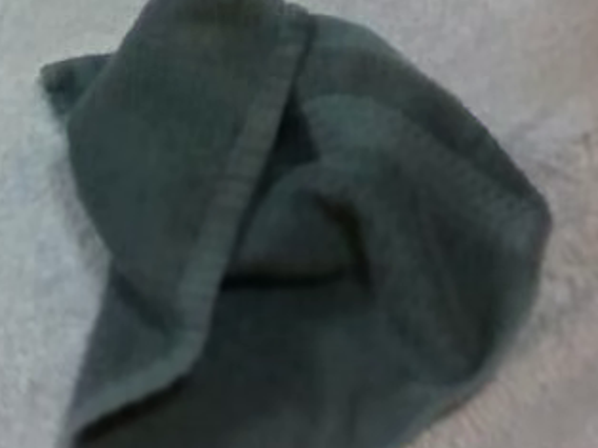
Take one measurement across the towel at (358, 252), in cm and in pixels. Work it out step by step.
Physical size: about 17.1 cm
Opposite edges: (112, 264), (542, 244)
Size in the image = sqrt((542 - 112)^2 + (264 - 244)^2) = 430 px
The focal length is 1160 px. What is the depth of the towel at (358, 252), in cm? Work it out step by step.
Depth = focal length * physical size / size in the image = 1160 * 17.1 / 430 = 46.1 cm
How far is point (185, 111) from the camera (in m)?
0.509
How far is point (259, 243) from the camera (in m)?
0.469
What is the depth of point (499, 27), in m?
0.557
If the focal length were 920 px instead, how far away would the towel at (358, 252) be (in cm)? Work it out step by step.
Depth = focal length * physical size / size in the image = 920 * 17.1 / 430 = 36.6 cm
